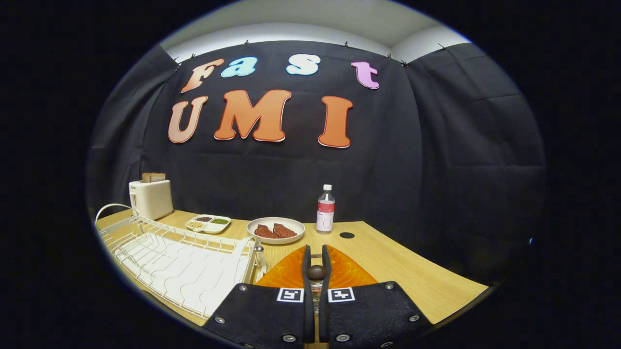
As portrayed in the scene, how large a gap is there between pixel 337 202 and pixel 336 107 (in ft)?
1.74

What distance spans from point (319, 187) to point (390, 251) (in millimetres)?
434

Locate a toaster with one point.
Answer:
(150,198)

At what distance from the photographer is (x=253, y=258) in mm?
241

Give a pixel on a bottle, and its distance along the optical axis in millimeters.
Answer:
(325, 209), 515 millimeters

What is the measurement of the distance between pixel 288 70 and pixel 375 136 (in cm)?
63.1

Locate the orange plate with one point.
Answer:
(339, 271)

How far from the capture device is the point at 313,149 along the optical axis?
694 millimetres

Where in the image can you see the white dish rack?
(179, 261)

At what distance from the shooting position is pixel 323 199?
20.68 inches

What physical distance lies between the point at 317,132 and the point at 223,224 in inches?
23.15

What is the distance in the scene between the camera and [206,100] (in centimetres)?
58.3

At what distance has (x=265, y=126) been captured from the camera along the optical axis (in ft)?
2.14

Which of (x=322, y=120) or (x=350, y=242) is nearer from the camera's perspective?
(x=350, y=242)

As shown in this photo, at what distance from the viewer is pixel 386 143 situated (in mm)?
740

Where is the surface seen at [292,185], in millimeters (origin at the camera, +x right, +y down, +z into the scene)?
(-97, 26, 686)

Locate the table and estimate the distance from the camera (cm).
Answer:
(398, 261), 30.3 cm

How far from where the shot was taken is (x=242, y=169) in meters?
0.65

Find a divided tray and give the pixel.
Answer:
[208, 223]

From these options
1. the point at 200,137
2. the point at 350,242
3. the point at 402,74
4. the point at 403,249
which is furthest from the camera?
the point at 402,74

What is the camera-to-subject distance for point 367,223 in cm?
74.5

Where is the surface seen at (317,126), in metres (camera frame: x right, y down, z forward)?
(0.011, -0.284, 0.691)

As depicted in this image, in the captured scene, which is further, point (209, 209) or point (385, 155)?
point (385, 155)
